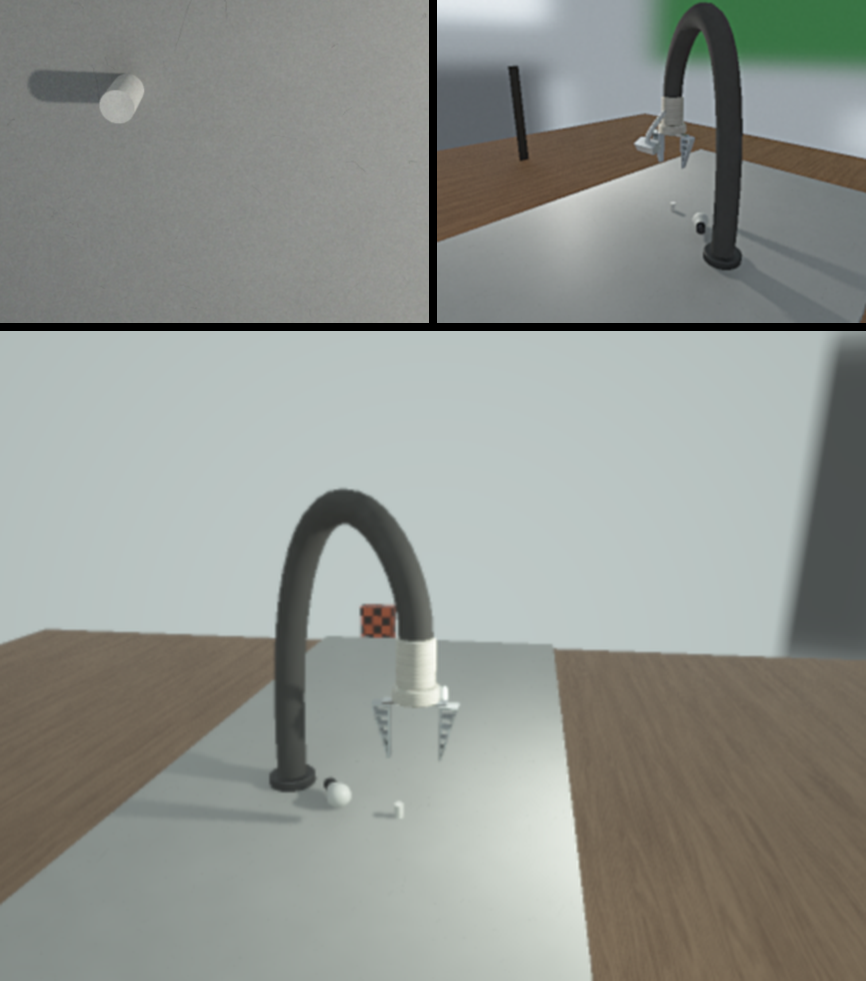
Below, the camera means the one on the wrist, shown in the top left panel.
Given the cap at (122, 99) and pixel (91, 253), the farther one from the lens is pixel (91, 253).
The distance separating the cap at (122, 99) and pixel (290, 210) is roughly 0.113 metres.
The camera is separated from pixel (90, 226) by 0.242 metres.
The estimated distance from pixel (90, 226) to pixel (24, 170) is 0.047 metres.
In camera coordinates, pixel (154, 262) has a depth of 0.254 metres.
